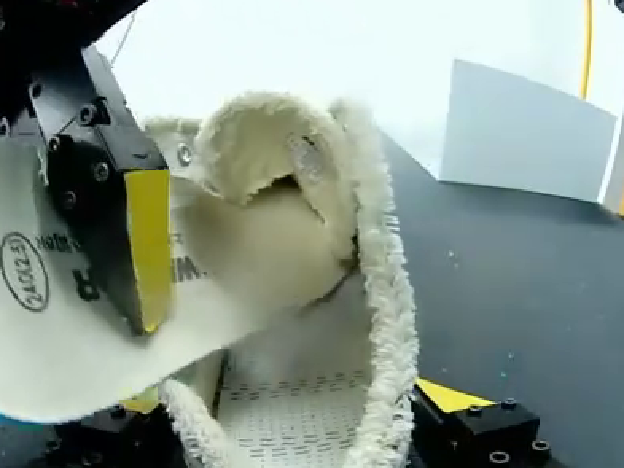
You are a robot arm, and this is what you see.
distance from camera to the white fleece-lined shoe seen at (298, 417): 4 in
Euclidean the surface at (538, 77)–the white fleece-lined shoe seen at (298, 417): 66 in
the surface at (465, 247) z distance from camera: 9 in
the surface at (438, 180) distance from the surface at (61, 393): 15 in
farther target (the surface at (549, 363), the surface at (61, 393)): The surface at (549, 363)
